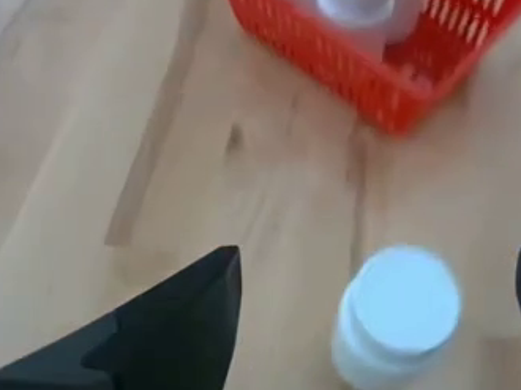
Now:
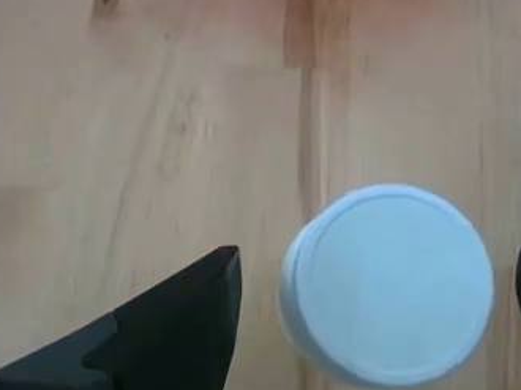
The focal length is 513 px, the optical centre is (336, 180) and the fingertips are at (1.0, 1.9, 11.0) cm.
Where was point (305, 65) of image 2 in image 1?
[358, 190]
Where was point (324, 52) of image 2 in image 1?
[372, 183]
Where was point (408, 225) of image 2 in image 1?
[415, 270]
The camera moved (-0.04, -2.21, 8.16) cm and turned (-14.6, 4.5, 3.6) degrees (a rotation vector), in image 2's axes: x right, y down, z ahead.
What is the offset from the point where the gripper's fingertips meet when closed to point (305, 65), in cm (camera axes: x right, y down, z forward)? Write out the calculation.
In image 1: (358, 190)
Lens distortion: small
Without the rotation = (358, 190) rotated by (14.6, -4.5, -3.6) degrees = (314, 57)
Disparity in x = 314 - 305 = 9 px, too small to triangulate
Depth by eye ~ 17.7 cm
Right of the camera = (x - centre x) * depth / focal length = (305 - 336) * 17.7 / 513 = -1.1 cm
Down from the camera = (y - centre y) * depth / focal length = (65 - 180) * 17.7 / 513 = -4.0 cm
Offset = (right, down, depth) - fingertips = (-1.1, -4.0, 17.7) - (1.0, 1.9, 11.0) = (-2.1, -5.9, 6.7) cm
Would the fingertips close on that exact spot? no
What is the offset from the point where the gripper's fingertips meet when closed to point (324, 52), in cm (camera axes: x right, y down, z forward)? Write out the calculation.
In image 1: (372, 183)
Lens distortion: small
Without the rotation = (372, 183) rotated by (14.6, -4.5, -3.6) degrees = (328, 49)
Disparity in x = 328 - 324 = 4 px, too small to triangulate
Depth by eye ~ 17.9 cm
Right of the camera = (x - centre x) * depth / focal length = (324 - 336) * 17.9 / 513 = -0.4 cm
Down from the camera = (y - centre y) * depth / focal length = (52 - 180) * 17.9 / 513 = -4.5 cm
Offset = (right, down, depth) - fingertips = (-0.4, -4.5, 17.9) - (1.0, 1.9, 11.0) = (-1.4, -6.4, 6.9) cm
Would the fingertips close on that exact spot? no
